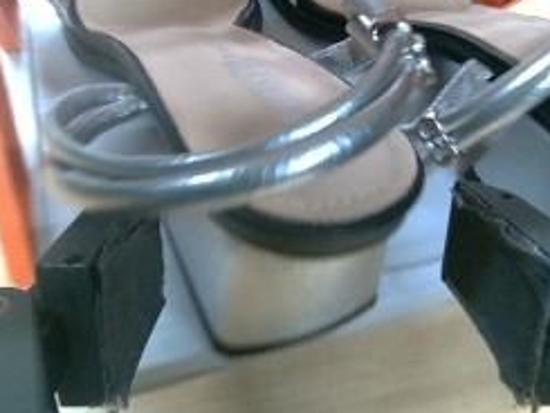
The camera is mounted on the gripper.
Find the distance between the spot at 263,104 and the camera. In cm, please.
10.0 cm

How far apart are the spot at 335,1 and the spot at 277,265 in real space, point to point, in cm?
16.9 cm

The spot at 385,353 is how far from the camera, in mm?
145 mm

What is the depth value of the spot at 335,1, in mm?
228 mm

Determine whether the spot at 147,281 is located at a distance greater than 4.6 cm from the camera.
yes

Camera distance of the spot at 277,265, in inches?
3.9 in

